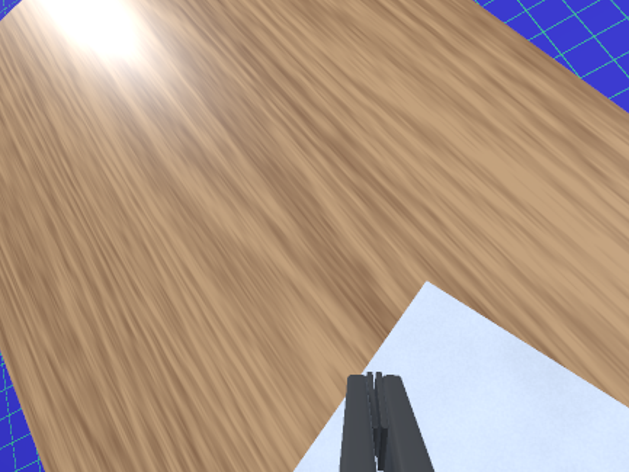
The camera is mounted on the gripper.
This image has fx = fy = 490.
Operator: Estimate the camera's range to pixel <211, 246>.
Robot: About 19.8cm from the camera.
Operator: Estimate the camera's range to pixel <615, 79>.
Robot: About 16.5cm from the camera.
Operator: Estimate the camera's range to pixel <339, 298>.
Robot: About 17.3cm from the camera.
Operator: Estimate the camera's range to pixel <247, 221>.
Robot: About 19.6cm from the camera.
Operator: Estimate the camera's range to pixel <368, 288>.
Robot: About 17.0cm from the camera.
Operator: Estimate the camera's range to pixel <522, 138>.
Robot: About 16.9cm from the camera.
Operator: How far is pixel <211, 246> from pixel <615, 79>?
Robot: Close to 15.6cm.
